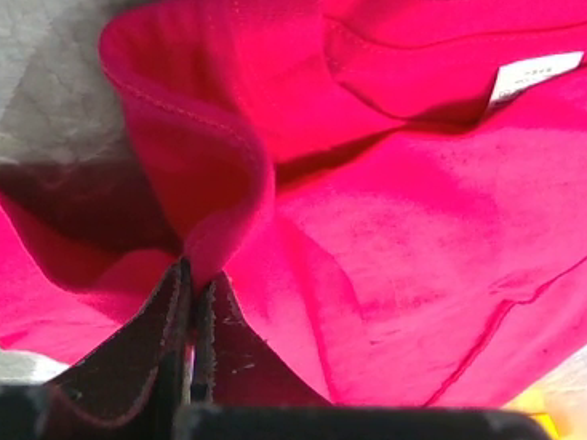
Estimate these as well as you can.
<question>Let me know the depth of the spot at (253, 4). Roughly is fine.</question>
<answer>About 6 inches.</answer>
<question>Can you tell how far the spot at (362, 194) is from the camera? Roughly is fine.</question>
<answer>Roughly 8 inches from the viewpoint.</answer>
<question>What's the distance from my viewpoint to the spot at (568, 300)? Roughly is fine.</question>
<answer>The camera is 15 inches from the spot at (568, 300).</answer>
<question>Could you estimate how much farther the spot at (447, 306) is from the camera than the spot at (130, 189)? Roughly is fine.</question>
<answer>Close to 4 inches.</answer>
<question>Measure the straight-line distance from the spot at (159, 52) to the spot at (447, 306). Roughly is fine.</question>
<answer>About 9 inches.</answer>
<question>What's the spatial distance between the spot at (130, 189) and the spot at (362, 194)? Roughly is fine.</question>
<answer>Best guess: 3 inches.</answer>
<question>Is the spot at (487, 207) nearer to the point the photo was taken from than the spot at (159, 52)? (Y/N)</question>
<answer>N</answer>
